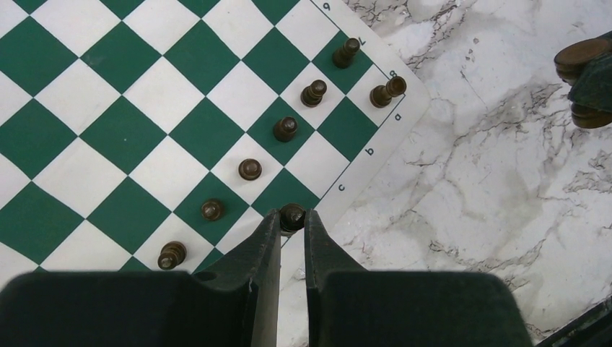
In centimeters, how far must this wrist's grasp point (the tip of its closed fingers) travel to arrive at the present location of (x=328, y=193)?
9.0

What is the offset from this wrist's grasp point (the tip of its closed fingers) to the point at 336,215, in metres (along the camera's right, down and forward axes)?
(0.028, 0.010, 0.088)

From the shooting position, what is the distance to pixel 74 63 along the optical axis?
0.200 meters

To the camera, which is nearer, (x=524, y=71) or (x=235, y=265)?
(x=235, y=265)

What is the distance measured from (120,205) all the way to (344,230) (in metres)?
0.156

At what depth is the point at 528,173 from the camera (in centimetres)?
28.4

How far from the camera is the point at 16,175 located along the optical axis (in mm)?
190

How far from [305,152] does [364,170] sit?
4.8cm

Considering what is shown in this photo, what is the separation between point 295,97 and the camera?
234 millimetres

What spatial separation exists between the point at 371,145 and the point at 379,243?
0.255 ft

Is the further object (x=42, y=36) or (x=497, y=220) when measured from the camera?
(x=497, y=220)

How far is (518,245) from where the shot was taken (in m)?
0.278

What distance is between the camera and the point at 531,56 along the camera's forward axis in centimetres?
29.1

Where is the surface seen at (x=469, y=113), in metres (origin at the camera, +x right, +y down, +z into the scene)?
(0.140, -0.056, 0.271)

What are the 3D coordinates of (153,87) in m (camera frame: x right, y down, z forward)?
(-0.105, -0.060, 0.210)

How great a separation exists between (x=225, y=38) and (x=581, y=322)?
1.313 ft

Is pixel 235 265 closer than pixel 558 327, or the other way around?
pixel 235 265

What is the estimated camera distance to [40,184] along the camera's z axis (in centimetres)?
19.2

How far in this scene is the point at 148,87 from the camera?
8.25 inches

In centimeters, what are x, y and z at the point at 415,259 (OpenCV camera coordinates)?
(8.6, 6.6, 25.3)

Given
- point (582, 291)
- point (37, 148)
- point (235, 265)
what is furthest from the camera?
point (582, 291)

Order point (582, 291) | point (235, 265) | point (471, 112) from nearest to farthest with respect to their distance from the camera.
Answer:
point (235, 265) → point (471, 112) → point (582, 291)

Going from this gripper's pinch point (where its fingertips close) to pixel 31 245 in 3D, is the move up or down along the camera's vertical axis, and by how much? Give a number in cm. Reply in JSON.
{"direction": "down", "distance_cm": 2.3}

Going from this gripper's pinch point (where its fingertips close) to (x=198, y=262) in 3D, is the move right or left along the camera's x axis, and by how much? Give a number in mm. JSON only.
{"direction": "left", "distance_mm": 68}

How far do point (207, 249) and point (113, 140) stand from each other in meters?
0.094

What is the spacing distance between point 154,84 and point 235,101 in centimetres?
5.5

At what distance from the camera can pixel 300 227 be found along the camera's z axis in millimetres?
145
